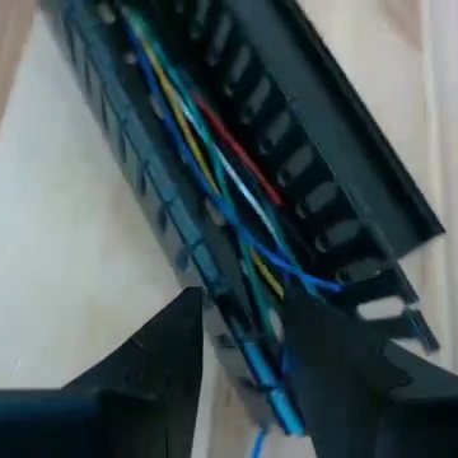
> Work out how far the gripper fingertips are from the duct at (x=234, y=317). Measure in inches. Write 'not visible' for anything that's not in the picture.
About 1.0 inches straight-line.
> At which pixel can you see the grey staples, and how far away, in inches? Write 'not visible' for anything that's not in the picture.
not visible
